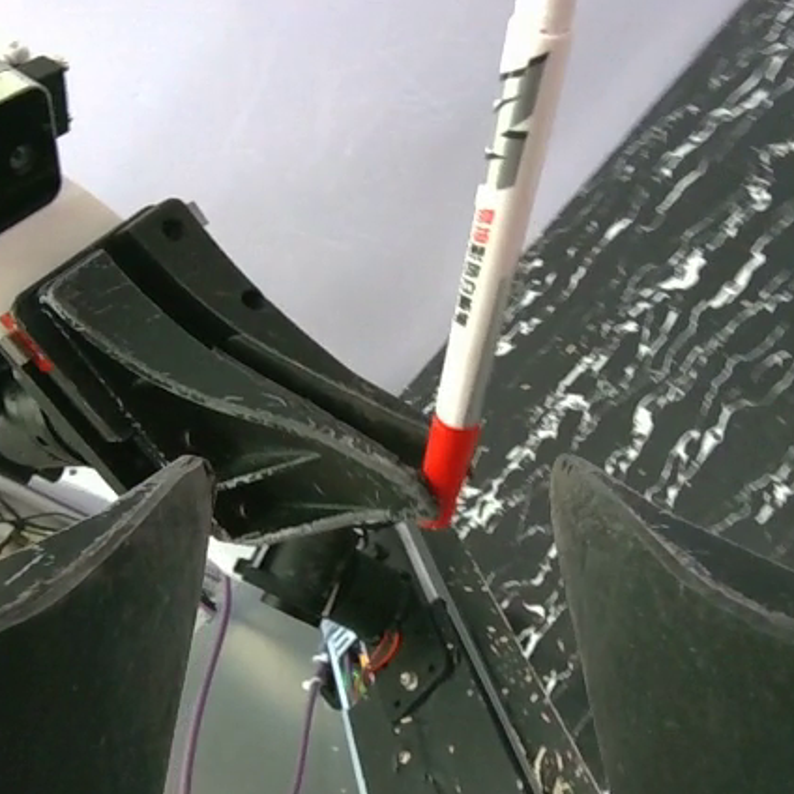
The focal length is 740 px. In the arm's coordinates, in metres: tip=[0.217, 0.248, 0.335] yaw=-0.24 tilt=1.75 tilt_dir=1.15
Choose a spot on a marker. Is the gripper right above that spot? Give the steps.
Marker: pixel (540, 25)
Going straight down, the gripper lands: right of the image
Offset right in the image ≈ 0.075 m, ignoring height (the point only appears left of the landing spot because of the viewpoint)
Offset up in the image ≈ 0.012 m
Image right, in the arm's axes = (cos(yaw), sin(yaw)) = (cos(-0.24), sin(-0.24)) = (0.971, -0.238)
Image up, in the arm's axes = (-sin(yaw), cos(yaw)) = (0.238, 0.971)
Move = offset right × image right + offset up × image up = 0.075 × (0.971, -0.238) + 0.012 × (0.238, 0.971) = (0.076, -0.006) m
Goal = tip + move = (0.217, 0.248) + (0.076, -0.006) = (0.293, 0.242) m
Distance to move = √(0.076² + (-0.006)²) = 0.076 m
Lined up (within 0.02 m)? 0.076 ≥ 0.02, so no
